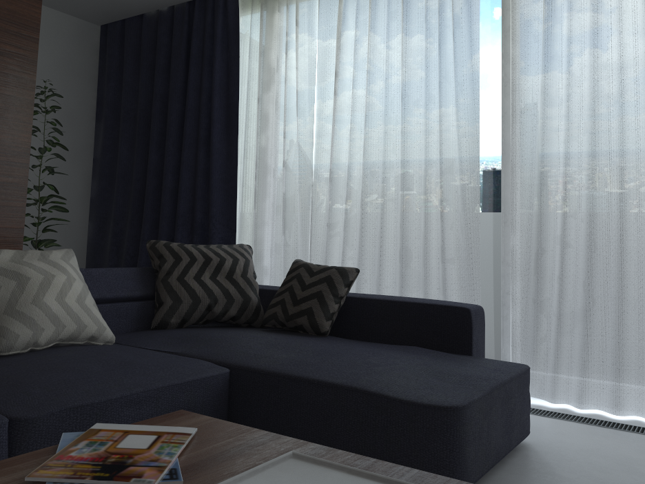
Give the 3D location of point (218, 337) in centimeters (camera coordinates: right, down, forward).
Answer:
(-44, 41, 266)

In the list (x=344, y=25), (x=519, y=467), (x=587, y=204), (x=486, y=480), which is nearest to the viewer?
(x=486, y=480)

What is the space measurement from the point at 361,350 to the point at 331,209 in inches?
56.6

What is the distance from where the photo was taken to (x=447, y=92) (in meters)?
3.42

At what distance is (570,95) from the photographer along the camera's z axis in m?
3.01

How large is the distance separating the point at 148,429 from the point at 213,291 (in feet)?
5.79

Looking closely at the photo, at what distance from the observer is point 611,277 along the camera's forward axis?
115 inches

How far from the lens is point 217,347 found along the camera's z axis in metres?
2.51

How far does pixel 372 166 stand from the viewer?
12.1 ft

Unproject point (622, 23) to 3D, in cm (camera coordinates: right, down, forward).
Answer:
(145, -106, 287)

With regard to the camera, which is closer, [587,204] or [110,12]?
[587,204]

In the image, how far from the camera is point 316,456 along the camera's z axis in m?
1.24

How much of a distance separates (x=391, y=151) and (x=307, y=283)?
1082mm

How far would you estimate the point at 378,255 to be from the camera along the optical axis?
3.65m

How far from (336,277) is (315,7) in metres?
2.00

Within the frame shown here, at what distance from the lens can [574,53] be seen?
9.87ft

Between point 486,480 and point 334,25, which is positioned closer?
point 486,480

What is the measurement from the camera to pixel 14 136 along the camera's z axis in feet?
11.3

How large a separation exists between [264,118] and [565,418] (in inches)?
101

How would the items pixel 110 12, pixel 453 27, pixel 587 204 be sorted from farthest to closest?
pixel 110 12 → pixel 453 27 → pixel 587 204

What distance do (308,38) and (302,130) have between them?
619 mm

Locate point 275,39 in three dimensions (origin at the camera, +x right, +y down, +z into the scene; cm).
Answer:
(-33, -142, 417)

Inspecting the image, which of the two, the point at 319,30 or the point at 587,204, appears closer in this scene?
the point at 587,204
